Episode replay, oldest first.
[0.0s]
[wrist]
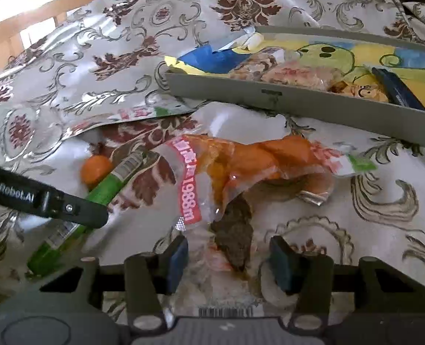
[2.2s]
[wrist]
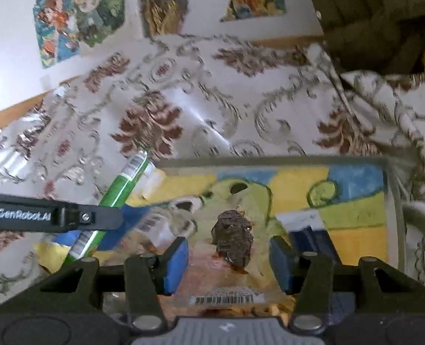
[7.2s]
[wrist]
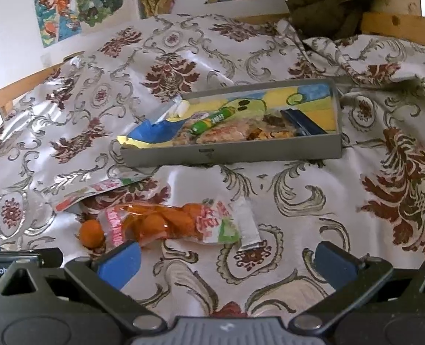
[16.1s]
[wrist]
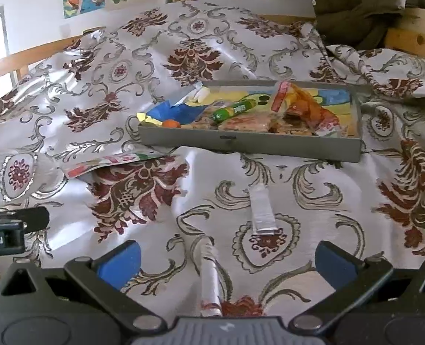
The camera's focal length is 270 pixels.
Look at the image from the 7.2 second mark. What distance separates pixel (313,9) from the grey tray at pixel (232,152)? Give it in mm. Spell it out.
Six hundred fifty-two millimetres
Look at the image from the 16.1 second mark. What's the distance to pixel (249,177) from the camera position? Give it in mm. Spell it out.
Three hundred thirty-two millimetres
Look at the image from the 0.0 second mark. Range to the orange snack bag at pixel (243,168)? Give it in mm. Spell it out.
One hundred fifty millimetres
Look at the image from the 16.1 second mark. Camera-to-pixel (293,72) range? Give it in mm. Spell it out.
Six hundred thirty-nine millimetres
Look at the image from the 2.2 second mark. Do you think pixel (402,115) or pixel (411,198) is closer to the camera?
Pixel (411,198)
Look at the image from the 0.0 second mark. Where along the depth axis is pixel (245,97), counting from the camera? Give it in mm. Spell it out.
Two hundred ninety-nine millimetres
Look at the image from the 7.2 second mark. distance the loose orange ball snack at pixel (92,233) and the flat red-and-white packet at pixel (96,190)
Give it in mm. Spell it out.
Eighty-five millimetres
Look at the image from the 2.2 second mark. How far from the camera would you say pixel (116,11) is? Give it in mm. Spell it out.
Nine hundred eleven millimetres
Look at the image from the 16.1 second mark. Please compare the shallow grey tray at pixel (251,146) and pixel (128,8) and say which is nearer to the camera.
The shallow grey tray at pixel (251,146)
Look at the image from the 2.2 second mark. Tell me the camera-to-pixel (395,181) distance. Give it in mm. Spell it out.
Two hundred thirty-five millimetres
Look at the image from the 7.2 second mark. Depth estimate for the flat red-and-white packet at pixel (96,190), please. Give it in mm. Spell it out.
Three hundred sixty-seven millimetres
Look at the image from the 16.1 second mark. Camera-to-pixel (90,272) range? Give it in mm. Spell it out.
Seventy-six millimetres
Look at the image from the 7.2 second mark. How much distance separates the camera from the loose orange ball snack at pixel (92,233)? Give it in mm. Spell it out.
Three hundred millimetres
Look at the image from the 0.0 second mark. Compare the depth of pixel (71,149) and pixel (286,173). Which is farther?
Pixel (71,149)
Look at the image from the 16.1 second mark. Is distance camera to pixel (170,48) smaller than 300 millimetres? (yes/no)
No
